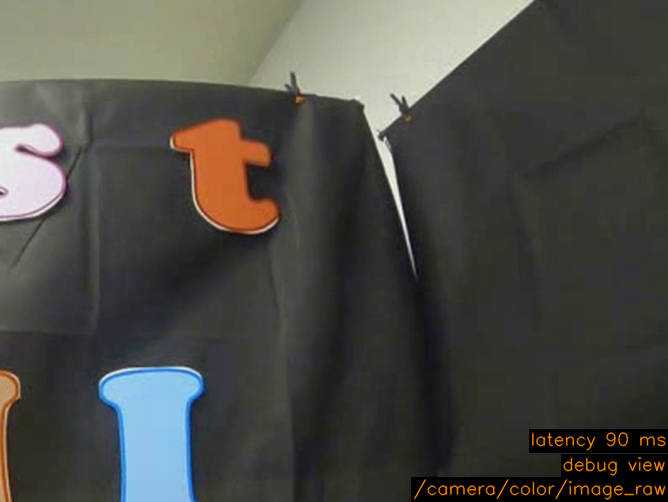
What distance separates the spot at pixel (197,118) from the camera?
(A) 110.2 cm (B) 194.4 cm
(A) 110.2 cm
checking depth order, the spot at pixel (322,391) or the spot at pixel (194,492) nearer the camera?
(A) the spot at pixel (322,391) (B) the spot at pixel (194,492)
(B) the spot at pixel (194,492)
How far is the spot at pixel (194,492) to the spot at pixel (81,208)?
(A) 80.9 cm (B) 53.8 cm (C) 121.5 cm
(B) 53.8 cm
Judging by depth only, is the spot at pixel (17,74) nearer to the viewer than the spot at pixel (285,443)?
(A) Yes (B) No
(B) No
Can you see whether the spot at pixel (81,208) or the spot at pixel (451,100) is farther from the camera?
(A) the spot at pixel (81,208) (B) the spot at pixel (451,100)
(B) the spot at pixel (451,100)
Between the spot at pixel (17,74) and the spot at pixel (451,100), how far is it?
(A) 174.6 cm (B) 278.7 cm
(A) 174.6 cm
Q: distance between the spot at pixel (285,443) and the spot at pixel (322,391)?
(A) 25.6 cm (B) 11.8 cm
(B) 11.8 cm
